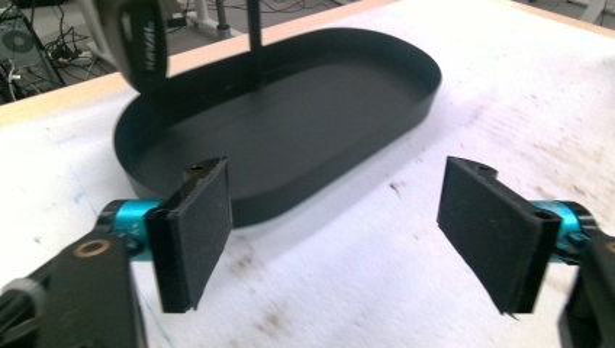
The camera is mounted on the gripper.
Prompt: I need the actual distance from pixel (402, 258) to the tray at pixel (305, 122), not the on-screen one. [centimetres]
Response: approx. 14.2cm

Prompt: Which one is less deep in the scene, the tray at pixel (305, 122) or pixel (517, 19)?
Response: the tray at pixel (305, 122)

Prompt: Tell me the distance from the viewpoint to pixel (476, 67). [centimetres]
Response: approx. 37.6cm

Prompt: Quick one: depth of pixel (402, 258) in centimetres?
Response: approx. 19.1cm

